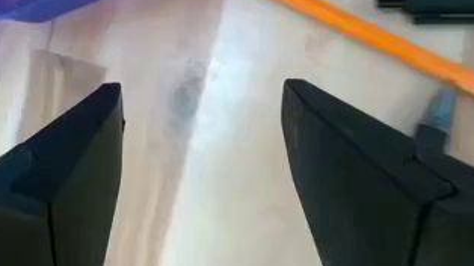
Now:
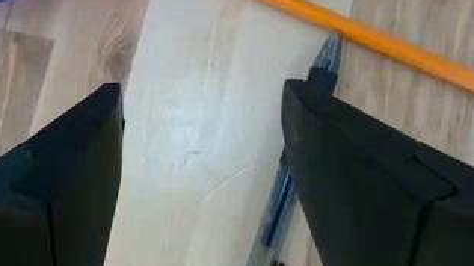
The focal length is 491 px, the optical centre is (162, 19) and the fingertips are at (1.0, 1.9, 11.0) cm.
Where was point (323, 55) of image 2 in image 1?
[433, 109]
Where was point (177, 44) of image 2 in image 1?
[251, 81]
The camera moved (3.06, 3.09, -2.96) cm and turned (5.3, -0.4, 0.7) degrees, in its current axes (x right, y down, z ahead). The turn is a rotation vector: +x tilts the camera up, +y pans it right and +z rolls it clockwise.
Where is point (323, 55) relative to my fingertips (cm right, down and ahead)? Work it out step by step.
Match in image 1: (433, 109)
Lens distortion: small
Without the rotation = (433, 109) rotated by (-5.3, 0.4, -0.7) degrees = (445, 154)
Disparity in x = 445 − 323 = 122 px
Pixels from centre = 445 − 162 = 283 px
Depth = (focal length × move right − pixels from centre × move ahead) ÷ disparity = (491 × 3.06 − 283 × (-2.96)) ÷ 122 = (1502.46 − (-837.68)) ÷ 122 = 2340.14 ÷ 122 = 19.2 cm
Right of the camera = (x − centre x) × depth ÷ focal length = (323 − 162) × 19.2 ÷ 491 = 6.3 cm
Down from the camera = (y − centre y) × depth ÷ focal length = (55 − 19) × 19.2 ÷ 491 = 1.4 cm
Offset = (right, down, depth) − fingertips = (6.3, 1.4, 19.2) − (1.0, 1.9, 11.0) = (5.3, -0.5, 8.2) cm
Would closing now pinch that exact spot? no
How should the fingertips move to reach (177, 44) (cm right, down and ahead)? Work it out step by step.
Match in image 1: (251, 81)
Lens distortion: small
Without the rotation = (251, 81) rotated by (-5.3, 0.4, -0.7) degrees = (257, 127)
Disparity in y = 127 − 44 = 83 px
Pixels from centre = 127 − 19 = 108 px
Depth = (focal length × move down − pixels from centre × move ahead) ÷ disparity = (491 × 3.09 − 108 × (-2.96)) ÷ 83 = (1517.19 − (-319.68)) ÷ 83 = 1836.87 ÷ 83 = 22.1 cm
Right of the camera = (x − centre x) × depth ÷ focal length = (177 − 162) × 22.1 ÷ 491 = 0.7 cm
Down from the camera = (y − centre y) × depth ÷ focal length = (44 − 19) × 22.1 ÷ 491 = 1.1 cm
Offset = (right, down, depth) − fingertips = (0.7, 1.1, 22.1) − (1.0, 1.9, 11.0) = (-0.3, -0.8, 11.1) cm
Would closing now pinch that exact spot? no
